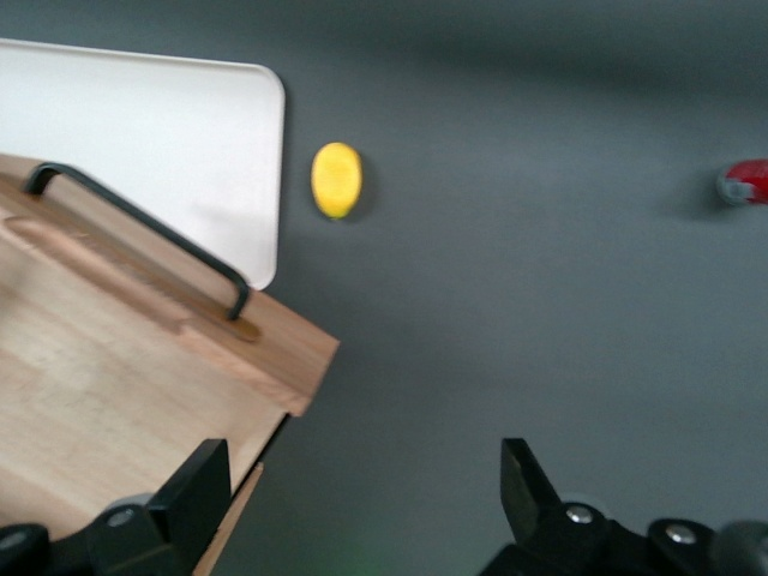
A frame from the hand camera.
Give the black bar handle's coordinates in the camera frame, in inches, with axes x right, y down, z forward.
Answer: -9.2, -2.9, 12.1
